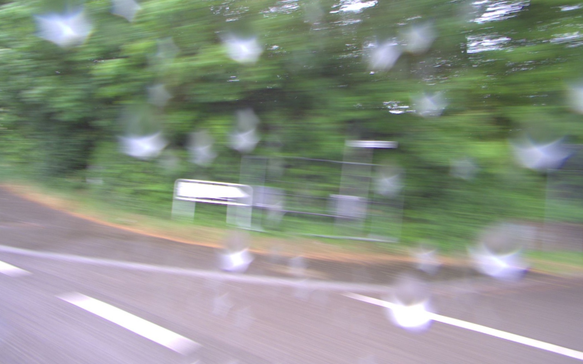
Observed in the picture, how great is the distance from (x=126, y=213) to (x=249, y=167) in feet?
11.8

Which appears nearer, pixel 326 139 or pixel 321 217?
pixel 326 139

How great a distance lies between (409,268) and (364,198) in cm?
220

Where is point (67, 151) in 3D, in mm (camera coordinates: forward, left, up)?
(10907, 7381, 976)

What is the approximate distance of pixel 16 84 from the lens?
1007cm

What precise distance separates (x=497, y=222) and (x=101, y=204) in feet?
35.7

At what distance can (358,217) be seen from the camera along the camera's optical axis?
873cm

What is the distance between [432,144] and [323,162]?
2558mm

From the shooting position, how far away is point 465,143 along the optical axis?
25.9 feet

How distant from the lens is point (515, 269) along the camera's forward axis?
7.50 metres

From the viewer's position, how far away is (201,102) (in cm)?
819

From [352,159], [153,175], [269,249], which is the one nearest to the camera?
[269,249]

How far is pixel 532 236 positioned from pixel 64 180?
1464 centimetres

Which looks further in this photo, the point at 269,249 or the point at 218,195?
the point at 218,195

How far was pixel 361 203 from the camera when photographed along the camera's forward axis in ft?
28.4

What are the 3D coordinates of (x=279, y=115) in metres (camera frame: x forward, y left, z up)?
(7.74, 0.28, 1.47)

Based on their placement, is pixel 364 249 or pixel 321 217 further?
pixel 321 217

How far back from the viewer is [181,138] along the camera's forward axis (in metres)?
10.6

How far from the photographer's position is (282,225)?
802 cm

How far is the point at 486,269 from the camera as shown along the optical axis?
24.0 ft

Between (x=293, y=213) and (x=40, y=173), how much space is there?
8.91 m

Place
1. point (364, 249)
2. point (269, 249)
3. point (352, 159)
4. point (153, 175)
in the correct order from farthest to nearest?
point (153, 175), point (352, 159), point (364, 249), point (269, 249)

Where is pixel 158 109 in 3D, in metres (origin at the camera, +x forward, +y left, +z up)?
(8.61, 3.42, 1.79)
